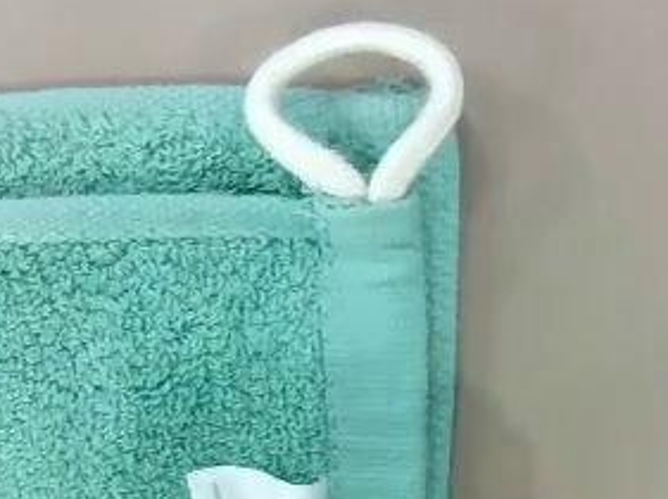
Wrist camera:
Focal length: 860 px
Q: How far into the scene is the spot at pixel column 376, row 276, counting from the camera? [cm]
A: 13.6 centimetres
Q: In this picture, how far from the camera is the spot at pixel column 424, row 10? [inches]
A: 5.4 inches
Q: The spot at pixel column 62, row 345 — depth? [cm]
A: 14.7 centimetres
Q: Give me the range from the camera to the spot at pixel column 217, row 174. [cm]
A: 14.3 centimetres
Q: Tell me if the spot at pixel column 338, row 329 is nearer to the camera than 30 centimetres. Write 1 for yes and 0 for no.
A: 1
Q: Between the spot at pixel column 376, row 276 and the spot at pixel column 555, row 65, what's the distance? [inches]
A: 1.8 inches
